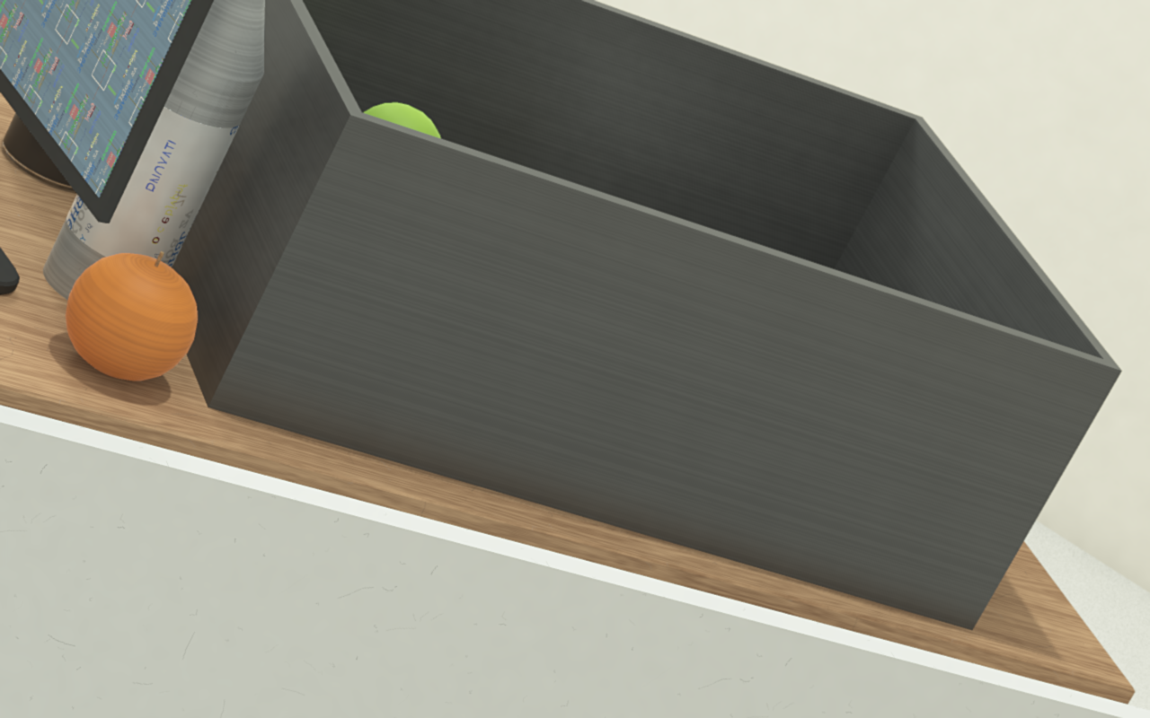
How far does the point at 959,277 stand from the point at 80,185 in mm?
813

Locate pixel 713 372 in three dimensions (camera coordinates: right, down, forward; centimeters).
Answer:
(9.2, 0.9, 275.1)

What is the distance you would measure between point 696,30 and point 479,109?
9.873 feet

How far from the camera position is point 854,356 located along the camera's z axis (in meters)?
2.776

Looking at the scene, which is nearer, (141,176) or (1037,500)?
(141,176)

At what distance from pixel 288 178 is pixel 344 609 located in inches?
15.77

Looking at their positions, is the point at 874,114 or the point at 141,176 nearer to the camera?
the point at 141,176

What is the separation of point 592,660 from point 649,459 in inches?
14.81

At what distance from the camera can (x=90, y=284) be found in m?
2.599

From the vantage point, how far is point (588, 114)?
3082mm

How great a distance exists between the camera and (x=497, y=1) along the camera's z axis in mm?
3014

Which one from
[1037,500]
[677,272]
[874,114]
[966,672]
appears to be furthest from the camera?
[874,114]

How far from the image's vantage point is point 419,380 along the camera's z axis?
2.691 metres

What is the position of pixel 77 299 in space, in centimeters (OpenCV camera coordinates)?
(-31.2, -3.8, 260.2)

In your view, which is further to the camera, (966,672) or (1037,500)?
(1037,500)

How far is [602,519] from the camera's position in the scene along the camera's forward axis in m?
2.785

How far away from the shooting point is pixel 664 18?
6.055 meters

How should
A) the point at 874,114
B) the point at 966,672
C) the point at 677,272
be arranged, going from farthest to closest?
1. the point at 874,114
2. the point at 677,272
3. the point at 966,672

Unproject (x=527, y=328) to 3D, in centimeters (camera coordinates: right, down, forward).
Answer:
(-3.1, -2.0, 269.4)

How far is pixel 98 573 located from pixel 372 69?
815 mm

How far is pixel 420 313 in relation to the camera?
2.666 metres

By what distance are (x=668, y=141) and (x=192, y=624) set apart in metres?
0.904

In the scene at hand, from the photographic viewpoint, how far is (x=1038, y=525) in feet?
19.502
